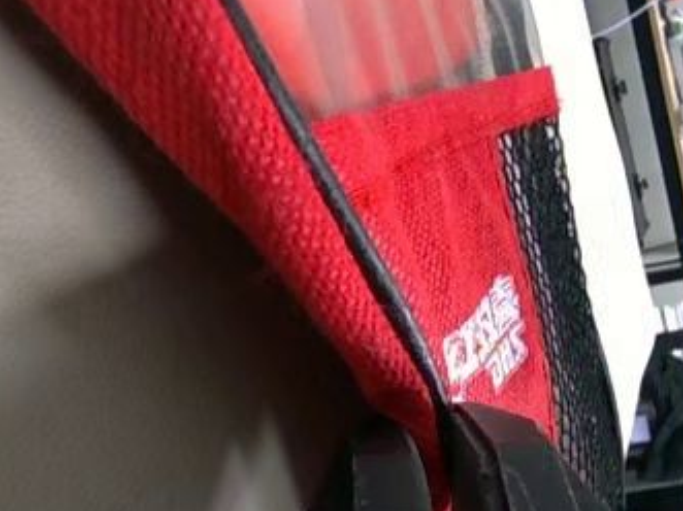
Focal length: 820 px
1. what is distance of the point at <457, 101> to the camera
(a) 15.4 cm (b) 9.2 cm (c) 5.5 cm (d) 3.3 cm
a
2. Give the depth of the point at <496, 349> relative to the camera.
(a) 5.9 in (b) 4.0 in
a
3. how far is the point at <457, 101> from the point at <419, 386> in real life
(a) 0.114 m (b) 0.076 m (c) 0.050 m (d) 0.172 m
b
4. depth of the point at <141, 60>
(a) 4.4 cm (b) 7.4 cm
b
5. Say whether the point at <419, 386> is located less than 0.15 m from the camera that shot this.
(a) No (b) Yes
b
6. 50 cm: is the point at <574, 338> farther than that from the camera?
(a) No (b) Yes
a
